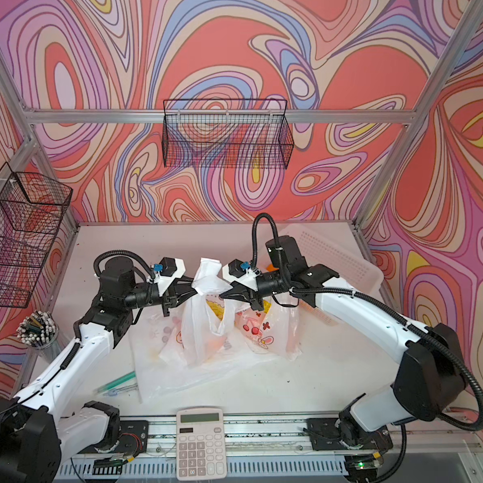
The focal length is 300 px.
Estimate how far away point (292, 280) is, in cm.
62.3
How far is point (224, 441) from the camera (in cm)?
74.0
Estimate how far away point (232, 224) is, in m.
1.256
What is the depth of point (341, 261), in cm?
102.0
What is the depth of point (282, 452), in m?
0.731
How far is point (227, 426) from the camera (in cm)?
77.7
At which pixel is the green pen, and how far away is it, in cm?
(128, 381), 83.4 cm
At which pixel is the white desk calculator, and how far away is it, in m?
(201, 435), 0.733 m
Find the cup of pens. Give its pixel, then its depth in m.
(35, 329), 0.768 m
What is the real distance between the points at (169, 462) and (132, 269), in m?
0.484
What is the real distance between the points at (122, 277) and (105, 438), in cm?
35.5
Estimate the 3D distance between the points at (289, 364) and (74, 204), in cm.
97.8
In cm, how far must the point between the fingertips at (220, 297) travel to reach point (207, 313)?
5.3
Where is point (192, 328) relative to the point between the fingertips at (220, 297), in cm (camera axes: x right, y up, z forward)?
-7.0, -7.9, -0.1
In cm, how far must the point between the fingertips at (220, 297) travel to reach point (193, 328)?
10.7
